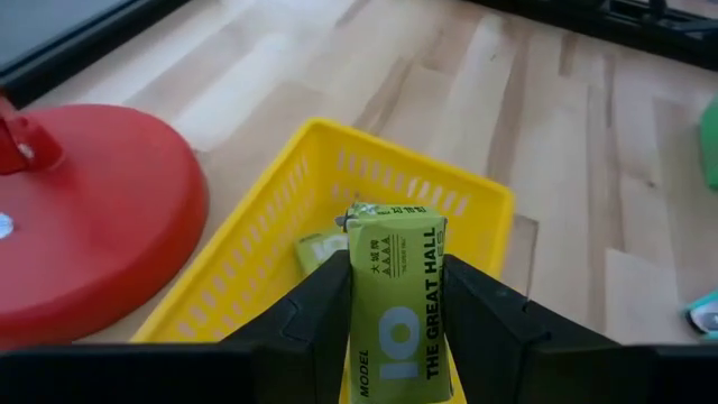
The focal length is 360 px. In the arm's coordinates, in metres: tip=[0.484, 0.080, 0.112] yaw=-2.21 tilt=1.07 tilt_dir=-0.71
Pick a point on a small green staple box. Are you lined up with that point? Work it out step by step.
Small green staple box: pixel (396, 294)
Where the gripper would land if it went straight down: (395, 269)
Error right in the picture ≈ -0.002 m
Error up in the picture ≈ -0.013 m
Picture right, in the arm's axes = (cos(yaw), sin(yaw)) = (cos(-2.21), sin(-2.21)) = (-0.597, -0.803)
Picture up, in the arm's axes = (-sin(yaw), cos(yaw)) = (0.803, -0.597)
Move = error right × picture right + error up × picture up = -0.002 × (-0.597, -0.803) + (-0.013) × (0.803, -0.597) = (-0.009, 0.009) m
Target = tip + move = (0.484, 0.080) + (-0.009, 0.009) = (0.475, 0.089) m
Distance to move = √((-0.009)² + 0.009²) = 0.013 m
Lined up (within 0.02 m)? 0.013 < 0.02, so yes
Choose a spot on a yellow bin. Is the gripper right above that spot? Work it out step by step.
Yellow bin: pixel (281, 213)
Where the gripper would land if it went straight down: (395, 269)
Error right in the picture ≈ -0.047 m
Error up in the picture ≈ 0.067 m
Picture right, in the arm's axes = (cos(yaw), sin(yaw)) = (cos(-2.21), sin(-2.21)) = (-0.597, -0.803)
Picture up, in the arm's axes = (-sin(yaw), cos(yaw)) = (0.803, -0.597)
Move = error right × picture right + error up × picture up = -0.047 × (-0.597, -0.803) + 0.067 × (0.803, -0.597) = (0.082, -0.002) m
Target = tip + move = (0.484, 0.080) + (0.082, -0.002) = (0.566, 0.078) m
Distance to move = √(0.082² + (-0.002)²) = 0.082 m
Lined up (within 0.02 m)? 0.082 ≥ 0.02, so no
